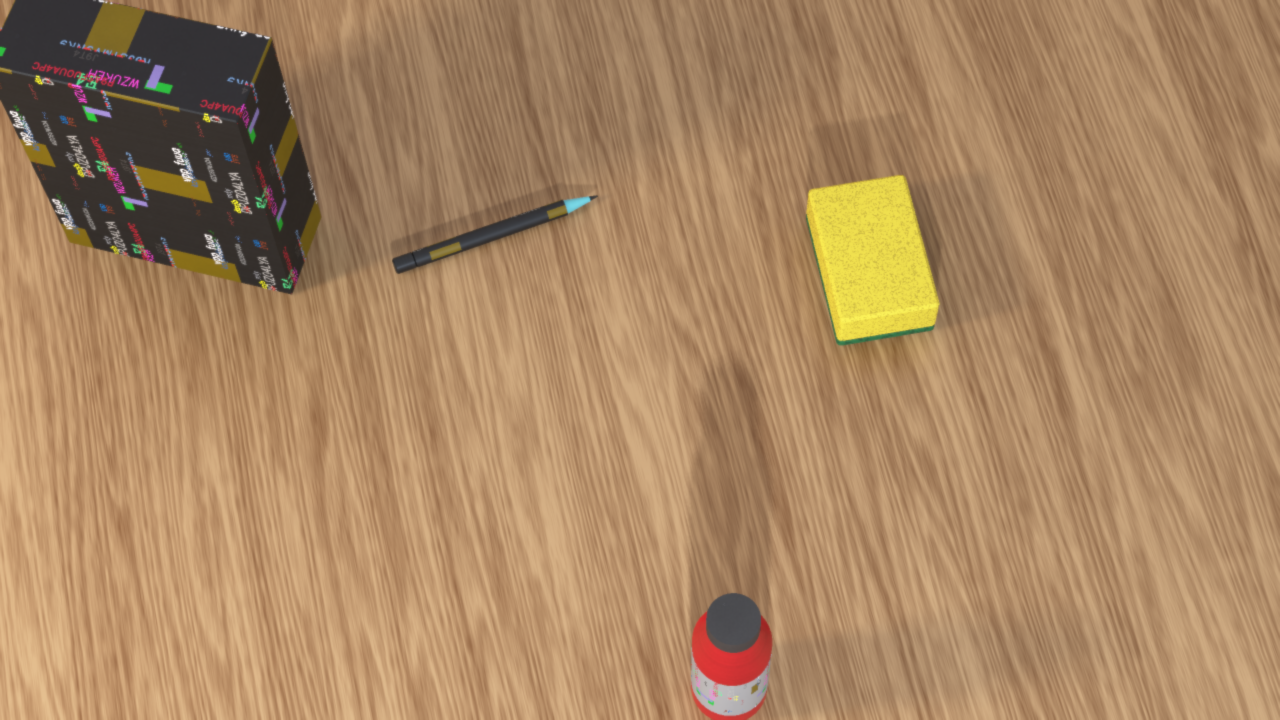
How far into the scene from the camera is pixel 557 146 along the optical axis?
1505 millimetres

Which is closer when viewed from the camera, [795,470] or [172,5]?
[795,470]

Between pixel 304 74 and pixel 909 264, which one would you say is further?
pixel 304 74

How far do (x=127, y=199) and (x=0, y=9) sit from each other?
25.0cm

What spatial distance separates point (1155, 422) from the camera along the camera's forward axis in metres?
1.409

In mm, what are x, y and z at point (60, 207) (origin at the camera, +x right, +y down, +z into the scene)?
(-367, -96, 1433)

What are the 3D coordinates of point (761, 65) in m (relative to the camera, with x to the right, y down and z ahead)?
(0.082, -0.199, 1.532)

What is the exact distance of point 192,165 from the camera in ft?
4.377

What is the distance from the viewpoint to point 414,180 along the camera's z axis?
1495mm

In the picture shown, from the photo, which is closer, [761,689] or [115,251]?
[761,689]

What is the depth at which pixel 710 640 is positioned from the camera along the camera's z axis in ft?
4.068

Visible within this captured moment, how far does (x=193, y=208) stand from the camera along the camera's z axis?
1.384 meters

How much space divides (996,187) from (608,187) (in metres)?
0.255

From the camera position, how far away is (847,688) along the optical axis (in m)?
1.335

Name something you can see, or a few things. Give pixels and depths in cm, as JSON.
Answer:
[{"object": "bottle", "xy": [731, 659], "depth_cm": 124.4}, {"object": "box", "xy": [161, 138], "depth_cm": 131.4}]

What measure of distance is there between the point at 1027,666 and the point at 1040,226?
301mm

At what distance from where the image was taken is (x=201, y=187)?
53.40 inches

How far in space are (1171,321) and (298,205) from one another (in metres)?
0.558
